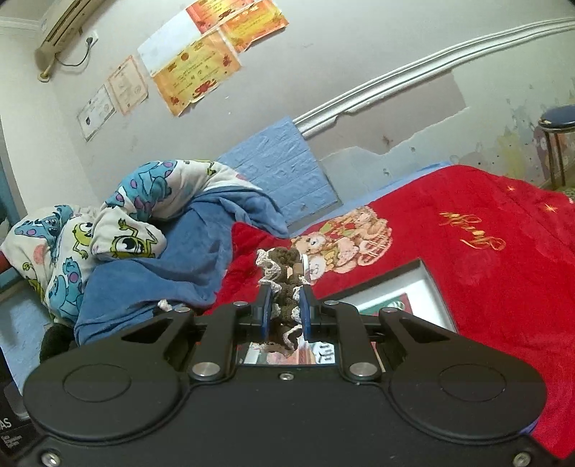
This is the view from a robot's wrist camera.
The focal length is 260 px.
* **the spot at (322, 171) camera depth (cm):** 104
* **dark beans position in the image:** not in frame
